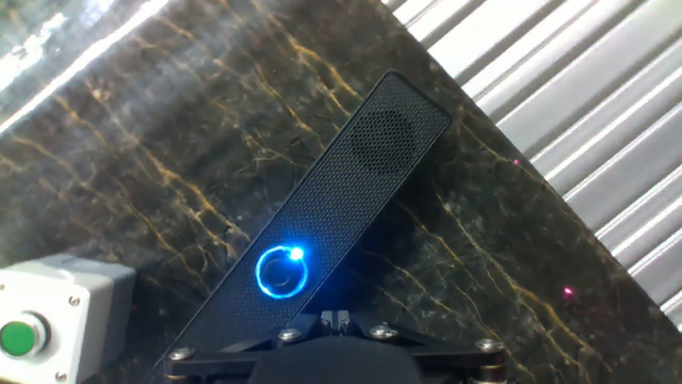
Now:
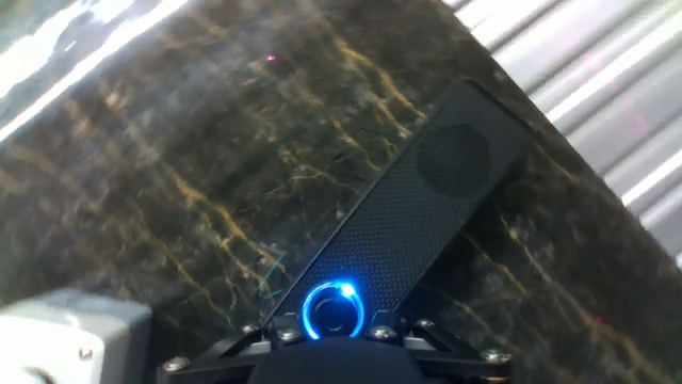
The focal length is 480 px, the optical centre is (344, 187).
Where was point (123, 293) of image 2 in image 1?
[111, 258]
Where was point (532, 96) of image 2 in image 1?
[466, 84]
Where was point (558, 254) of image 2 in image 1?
[487, 225]
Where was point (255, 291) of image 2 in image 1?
[224, 257]
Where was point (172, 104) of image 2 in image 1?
[148, 96]
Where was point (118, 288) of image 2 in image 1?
[107, 253]
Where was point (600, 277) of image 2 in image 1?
[524, 245]
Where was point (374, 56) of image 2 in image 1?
[322, 51]
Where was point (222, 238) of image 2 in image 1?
[194, 211]
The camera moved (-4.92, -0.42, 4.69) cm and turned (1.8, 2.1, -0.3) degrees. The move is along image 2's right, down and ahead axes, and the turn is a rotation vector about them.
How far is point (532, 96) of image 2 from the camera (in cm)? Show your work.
In image 1: (466, 84)
Lens distortion: small
Corrected for the turn = (466, 84) rotated by (-1.8, -2.1, 0.3) degrees = (447, 101)
Disparity in x = 447 - 532 = -85 px
Pixels from centre = 447 - 344 = 103 px
Depth = (focal length · move right - pixels from centre · move ahead) / disparity = (480 · (-4.92) - 103 · 4.69) / (-85) = (-2361.6 - 483.07) / (-85) = -2844.67 / (-85) = 33.5 cm
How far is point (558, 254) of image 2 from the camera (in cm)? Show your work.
In image 1: (487, 225)
Lens distortion: small
Corrected for the turn = (487, 225) rotated by (-1.8, -2.1, 0.3) degrees = (468, 240)
Disparity in x = 468 - 558 = -90 px
Pixels from centre = 468 - 344 = 124 px
Depth = (focal length · move right - pixels from centre · move ahead) / disparity = (480 · (-4.92) - 124 · 4.69) / (-90) = (-2361.6 - 581.56) / (-90) = -2943.16 / (-90) = 32.7 cm
